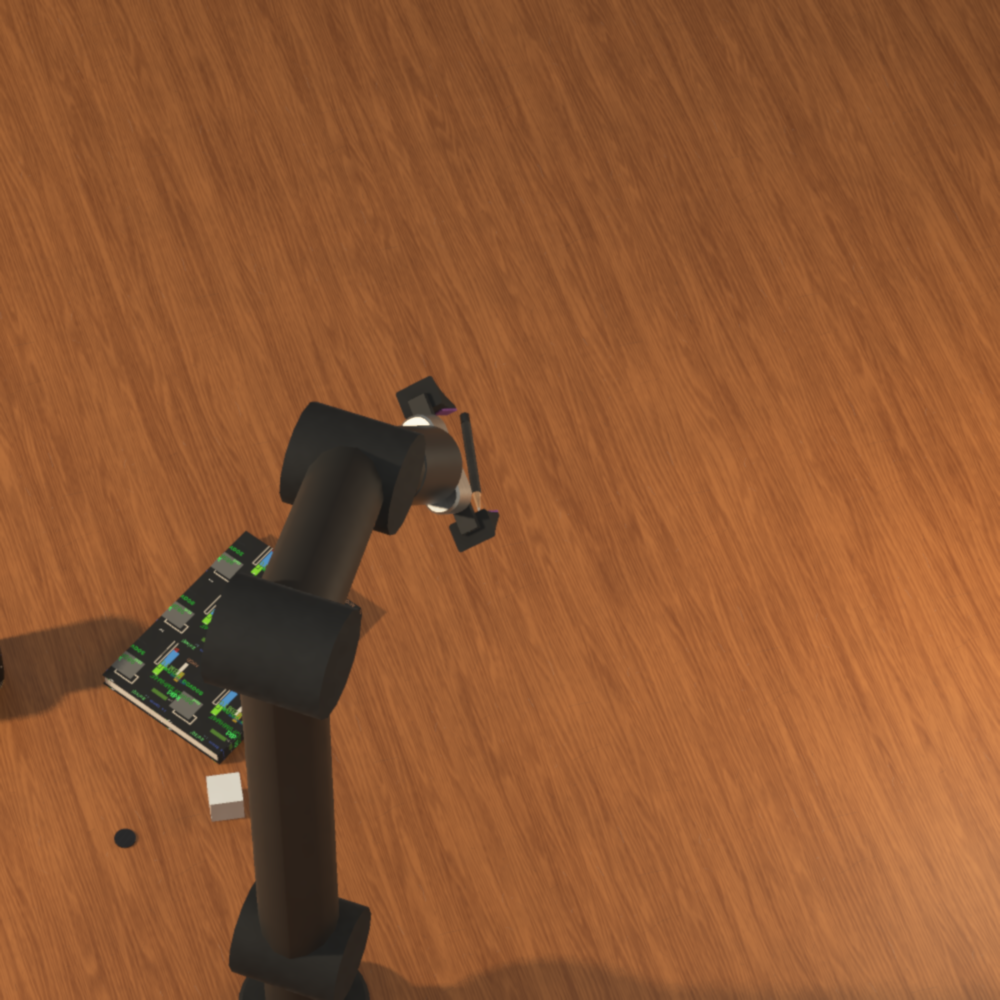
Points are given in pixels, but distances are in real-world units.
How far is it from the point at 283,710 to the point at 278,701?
0.036 m

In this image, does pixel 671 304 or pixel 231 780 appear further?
pixel 671 304

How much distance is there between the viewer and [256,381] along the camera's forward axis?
4.228m

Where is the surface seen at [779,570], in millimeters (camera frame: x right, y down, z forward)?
(281, 71, 4101)

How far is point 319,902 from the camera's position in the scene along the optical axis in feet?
11.691

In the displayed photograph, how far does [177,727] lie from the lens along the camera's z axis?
3.968 m

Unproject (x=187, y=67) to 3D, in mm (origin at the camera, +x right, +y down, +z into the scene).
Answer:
(-342, -473, 4470)

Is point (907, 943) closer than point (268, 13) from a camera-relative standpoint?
Yes

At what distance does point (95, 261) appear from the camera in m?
4.315

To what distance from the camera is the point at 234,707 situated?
13.061ft

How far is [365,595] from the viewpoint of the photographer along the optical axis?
13.378ft

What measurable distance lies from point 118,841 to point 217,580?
303 mm

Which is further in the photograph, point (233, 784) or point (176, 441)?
point (176, 441)

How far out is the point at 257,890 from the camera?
3.587m

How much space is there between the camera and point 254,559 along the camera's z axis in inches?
160.66

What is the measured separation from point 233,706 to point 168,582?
172 millimetres

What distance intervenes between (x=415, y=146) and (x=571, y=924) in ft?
3.171
